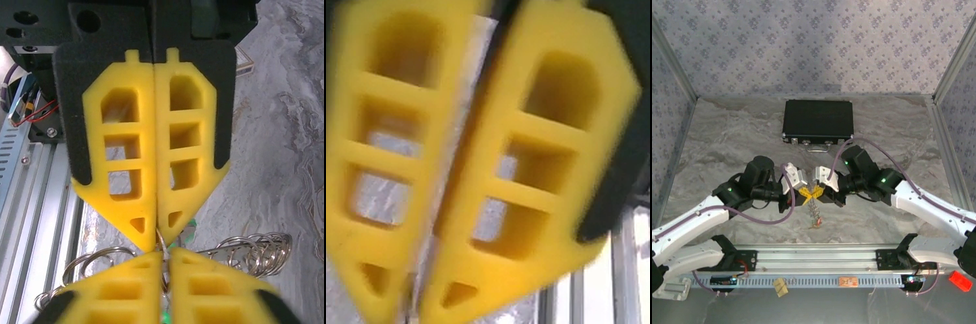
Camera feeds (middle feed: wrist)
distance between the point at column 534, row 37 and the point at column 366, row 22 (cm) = 2.4
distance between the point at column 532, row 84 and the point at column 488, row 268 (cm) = 3.1
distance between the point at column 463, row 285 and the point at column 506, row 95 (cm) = 3.4
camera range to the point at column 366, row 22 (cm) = 7.3
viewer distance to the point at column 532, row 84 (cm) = 8.6
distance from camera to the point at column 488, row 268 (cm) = 8.5
